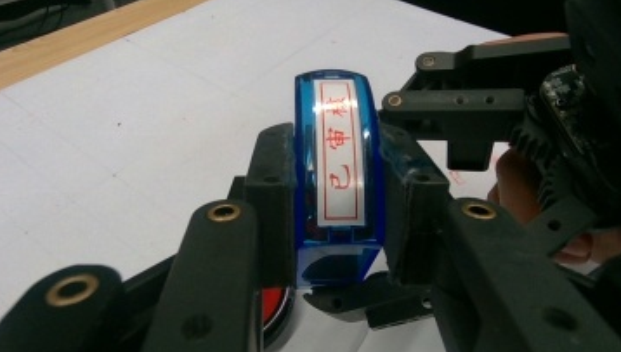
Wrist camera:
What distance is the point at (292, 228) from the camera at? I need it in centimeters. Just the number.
9
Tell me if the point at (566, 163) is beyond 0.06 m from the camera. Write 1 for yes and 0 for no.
1
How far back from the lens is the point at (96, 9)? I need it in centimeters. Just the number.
160
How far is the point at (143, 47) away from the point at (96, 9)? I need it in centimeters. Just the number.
155
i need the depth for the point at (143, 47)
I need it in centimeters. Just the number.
37
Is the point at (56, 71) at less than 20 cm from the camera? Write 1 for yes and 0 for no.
0
